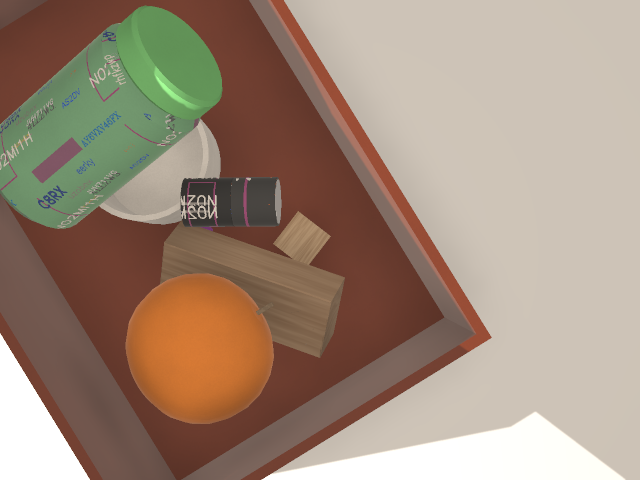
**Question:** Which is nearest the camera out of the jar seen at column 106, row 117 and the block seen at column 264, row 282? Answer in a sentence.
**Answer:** Checking the jar seen at column 106, row 117 against the block seen at column 264, row 282, the one with less depth is the jar.

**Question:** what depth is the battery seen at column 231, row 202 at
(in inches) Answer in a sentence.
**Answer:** The battery seen at column 231, row 202 is at a depth of 27.5 inches.

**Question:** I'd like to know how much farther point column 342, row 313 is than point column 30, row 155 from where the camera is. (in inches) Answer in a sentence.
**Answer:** Point column 342, row 313 is more remote from the camera than point column 30, row 155 by 6.1 inches.

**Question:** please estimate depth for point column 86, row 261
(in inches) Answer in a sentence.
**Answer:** The depth of point column 86, row 261 is 32.1 inches.

